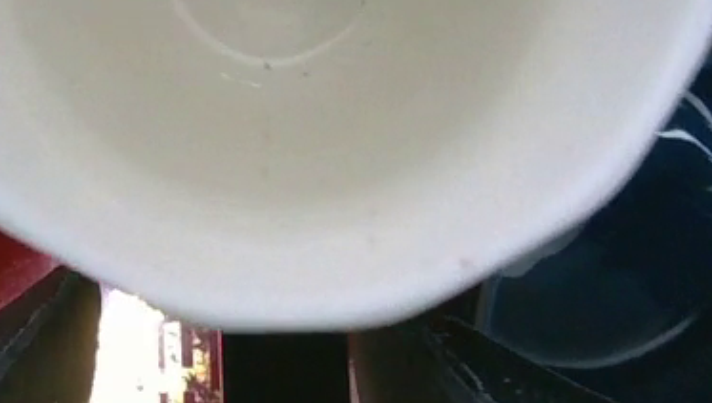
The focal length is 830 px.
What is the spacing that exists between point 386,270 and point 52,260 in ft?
0.393

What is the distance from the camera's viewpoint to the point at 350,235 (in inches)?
3.26

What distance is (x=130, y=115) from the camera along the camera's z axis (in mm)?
85

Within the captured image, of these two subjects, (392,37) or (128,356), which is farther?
(128,356)

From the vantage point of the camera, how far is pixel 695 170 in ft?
0.591

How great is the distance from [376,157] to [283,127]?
1.1cm

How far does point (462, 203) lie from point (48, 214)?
0.040 meters

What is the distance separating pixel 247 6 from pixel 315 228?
2.9 cm

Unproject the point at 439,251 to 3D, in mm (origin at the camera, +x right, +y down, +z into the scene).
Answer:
(8, 5, 82)

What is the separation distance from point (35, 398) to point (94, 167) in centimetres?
3.2

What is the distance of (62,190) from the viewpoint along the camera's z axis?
78 millimetres

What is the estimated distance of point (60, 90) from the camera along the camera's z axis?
0.081 m

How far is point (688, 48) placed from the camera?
8.0 cm

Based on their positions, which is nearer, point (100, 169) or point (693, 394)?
point (100, 169)

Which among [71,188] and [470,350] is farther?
[470,350]

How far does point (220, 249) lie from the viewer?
0.081 m

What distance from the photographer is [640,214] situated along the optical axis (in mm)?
186

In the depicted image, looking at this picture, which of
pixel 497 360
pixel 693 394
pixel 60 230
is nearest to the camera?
pixel 60 230

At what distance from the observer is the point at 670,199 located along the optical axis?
18.4 cm

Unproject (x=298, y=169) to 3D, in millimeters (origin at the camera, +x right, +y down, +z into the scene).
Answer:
(-6, -3, 85)

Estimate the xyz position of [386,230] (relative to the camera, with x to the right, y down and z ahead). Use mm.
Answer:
(3, 3, 83)

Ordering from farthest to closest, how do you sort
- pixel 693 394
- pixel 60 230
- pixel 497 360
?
pixel 693 394 → pixel 497 360 → pixel 60 230

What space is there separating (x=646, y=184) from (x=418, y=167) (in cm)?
11.4
